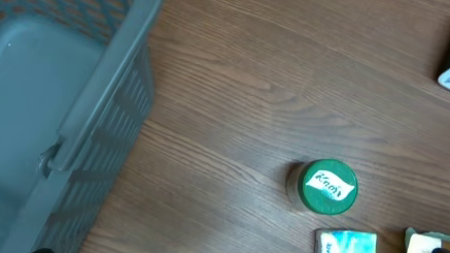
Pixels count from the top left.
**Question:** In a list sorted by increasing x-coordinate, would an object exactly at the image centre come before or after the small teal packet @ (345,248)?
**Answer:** Before.

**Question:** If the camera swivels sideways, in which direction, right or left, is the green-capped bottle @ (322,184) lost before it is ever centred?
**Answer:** Left.

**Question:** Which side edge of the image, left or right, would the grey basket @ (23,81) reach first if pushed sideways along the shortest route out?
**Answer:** Left.

